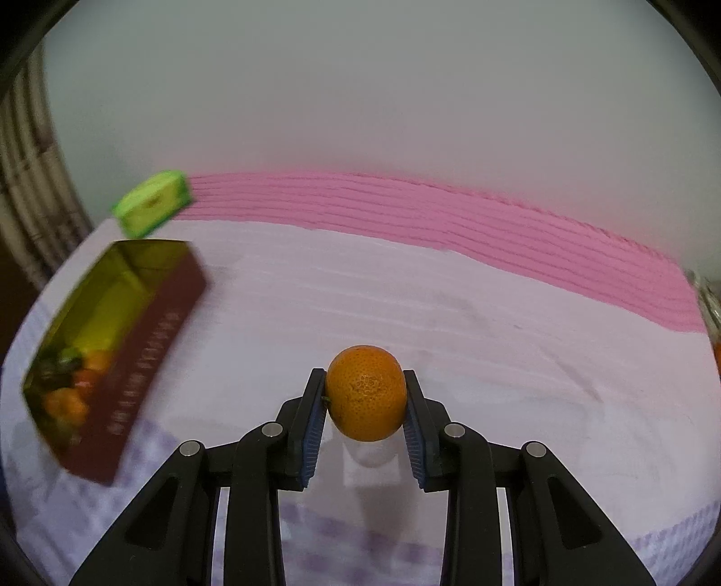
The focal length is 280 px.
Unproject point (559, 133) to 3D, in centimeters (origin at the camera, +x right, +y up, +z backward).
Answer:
(25.5, 22.0, -23.9)

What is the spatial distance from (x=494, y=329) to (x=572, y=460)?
12.0 centimetres

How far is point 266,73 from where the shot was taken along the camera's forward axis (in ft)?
0.942

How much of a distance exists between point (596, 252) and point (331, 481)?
381 mm

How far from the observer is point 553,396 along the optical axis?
0.159 metres

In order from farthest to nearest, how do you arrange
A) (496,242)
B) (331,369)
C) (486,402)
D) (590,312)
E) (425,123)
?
(425,123), (496,242), (590,312), (486,402), (331,369)

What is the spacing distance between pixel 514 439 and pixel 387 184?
33.8 cm

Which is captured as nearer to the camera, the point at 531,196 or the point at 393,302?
the point at 393,302

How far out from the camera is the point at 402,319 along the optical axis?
212 millimetres

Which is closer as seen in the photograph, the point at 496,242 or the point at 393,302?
the point at 393,302

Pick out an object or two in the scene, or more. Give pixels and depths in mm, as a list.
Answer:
- tin (149, 343): 176 mm

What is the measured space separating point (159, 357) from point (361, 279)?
0.192 metres

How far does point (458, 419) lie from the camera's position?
0.157 m

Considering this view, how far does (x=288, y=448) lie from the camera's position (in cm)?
7.1

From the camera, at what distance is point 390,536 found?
0.114m

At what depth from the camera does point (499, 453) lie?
0.068 meters

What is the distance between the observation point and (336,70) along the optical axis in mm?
272

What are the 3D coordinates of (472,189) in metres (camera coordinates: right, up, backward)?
(0.157, 0.162, -0.346)
